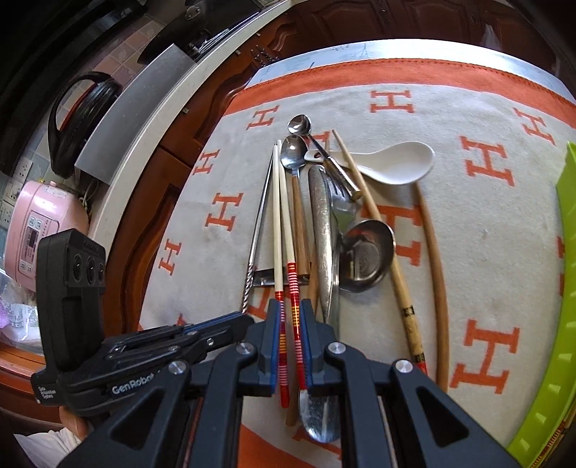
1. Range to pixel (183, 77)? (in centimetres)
33.7 cm
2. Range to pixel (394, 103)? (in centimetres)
16.9 cm
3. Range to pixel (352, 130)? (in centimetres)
18.4 cm
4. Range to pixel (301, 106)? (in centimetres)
23.4 cm
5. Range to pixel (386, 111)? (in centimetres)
17.1 cm
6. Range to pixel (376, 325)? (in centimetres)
12.7 cm
